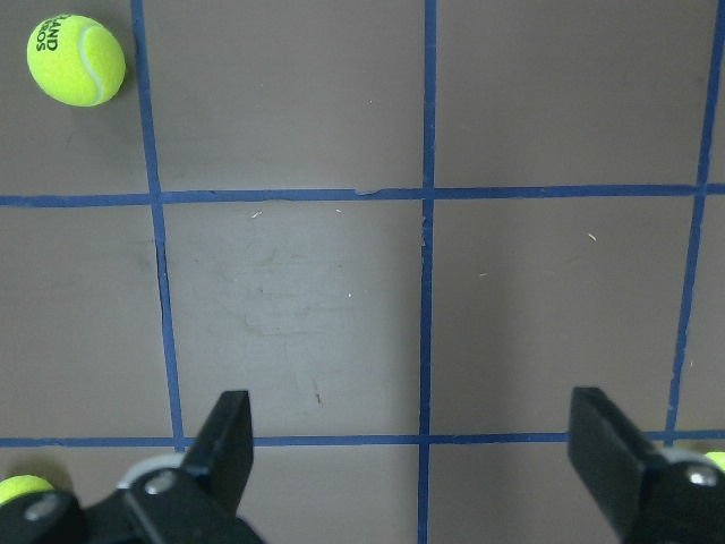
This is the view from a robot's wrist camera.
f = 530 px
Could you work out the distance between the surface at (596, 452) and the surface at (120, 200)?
0.449 m.

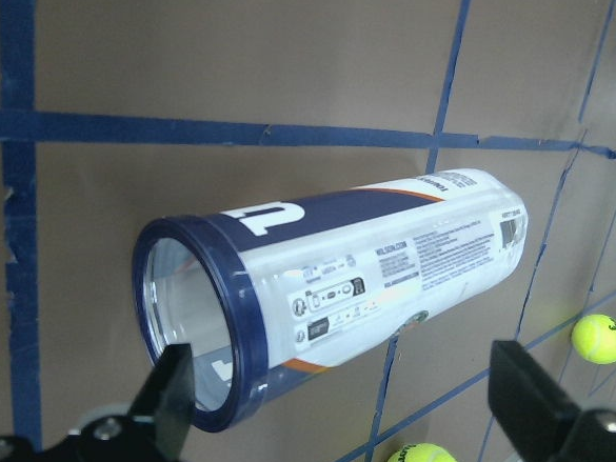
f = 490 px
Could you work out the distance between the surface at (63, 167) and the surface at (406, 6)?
0.192 m.

